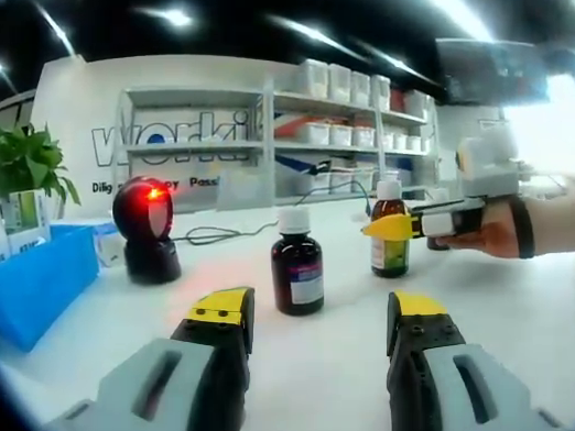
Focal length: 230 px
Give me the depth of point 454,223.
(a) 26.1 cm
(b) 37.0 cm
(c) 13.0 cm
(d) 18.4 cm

(d) 18.4 cm

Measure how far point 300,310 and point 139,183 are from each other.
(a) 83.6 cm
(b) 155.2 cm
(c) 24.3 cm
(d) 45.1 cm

(c) 24.3 cm

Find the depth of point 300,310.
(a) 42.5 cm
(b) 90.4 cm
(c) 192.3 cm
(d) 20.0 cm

(d) 20.0 cm

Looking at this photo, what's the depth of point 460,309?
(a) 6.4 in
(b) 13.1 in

(a) 6.4 in

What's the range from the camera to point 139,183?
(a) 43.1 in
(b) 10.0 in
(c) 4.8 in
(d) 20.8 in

(b) 10.0 in

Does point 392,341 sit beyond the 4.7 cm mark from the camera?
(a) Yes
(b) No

(a) Yes

